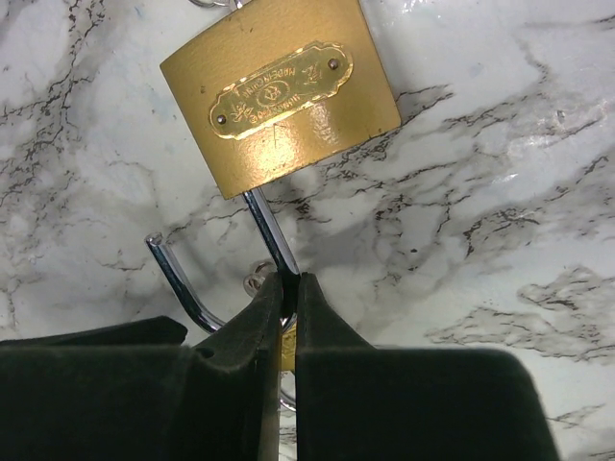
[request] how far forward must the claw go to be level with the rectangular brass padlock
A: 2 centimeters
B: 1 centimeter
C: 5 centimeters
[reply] A
